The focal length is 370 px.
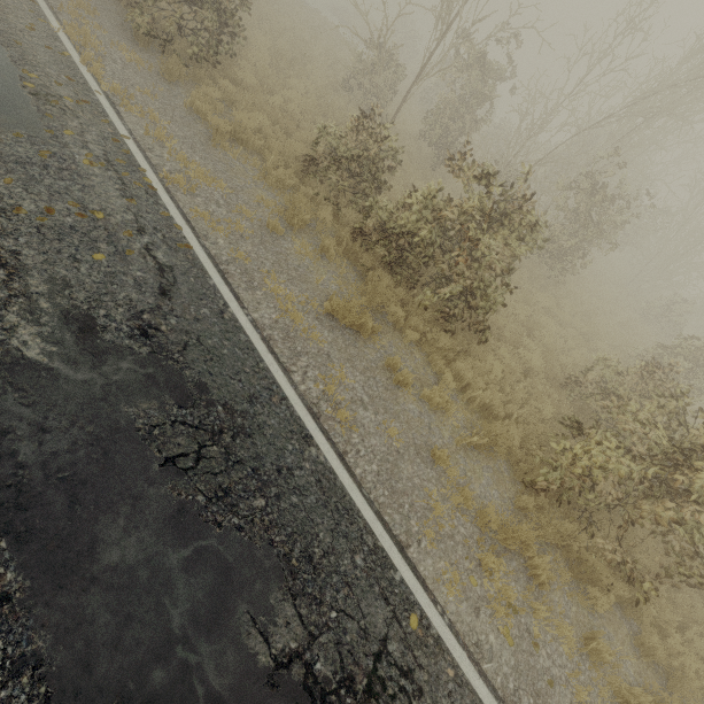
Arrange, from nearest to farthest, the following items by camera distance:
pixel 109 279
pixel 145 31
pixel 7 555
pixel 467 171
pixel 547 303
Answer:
pixel 7 555 → pixel 109 279 → pixel 467 171 → pixel 145 31 → pixel 547 303

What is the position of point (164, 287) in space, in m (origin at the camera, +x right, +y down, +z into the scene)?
(-2.68, -0.92, 5.31)

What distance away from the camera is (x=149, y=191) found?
6442 millimetres

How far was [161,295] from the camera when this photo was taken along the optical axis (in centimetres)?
519

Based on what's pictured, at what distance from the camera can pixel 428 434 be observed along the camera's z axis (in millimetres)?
6476

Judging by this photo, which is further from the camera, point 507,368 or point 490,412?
point 507,368

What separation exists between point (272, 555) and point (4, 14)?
36.7 ft

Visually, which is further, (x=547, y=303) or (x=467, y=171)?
(x=547, y=303)

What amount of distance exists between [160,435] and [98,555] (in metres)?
1.20

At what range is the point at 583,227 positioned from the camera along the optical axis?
42.9ft

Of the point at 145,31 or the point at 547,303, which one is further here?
the point at 547,303

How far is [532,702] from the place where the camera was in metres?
4.50

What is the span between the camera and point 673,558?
7483 mm

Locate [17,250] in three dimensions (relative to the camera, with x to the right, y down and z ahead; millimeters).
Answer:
(-4038, -1220, 4495)

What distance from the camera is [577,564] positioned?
6025 millimetres

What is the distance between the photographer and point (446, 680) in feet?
13.2

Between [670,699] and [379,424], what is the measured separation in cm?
560

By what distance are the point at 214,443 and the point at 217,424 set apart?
258 millimetres

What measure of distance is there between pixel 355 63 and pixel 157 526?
1291cm

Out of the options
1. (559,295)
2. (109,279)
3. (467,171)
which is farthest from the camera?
(559,295)

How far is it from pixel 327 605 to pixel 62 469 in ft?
9.65

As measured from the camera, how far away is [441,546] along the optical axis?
5.23 meters
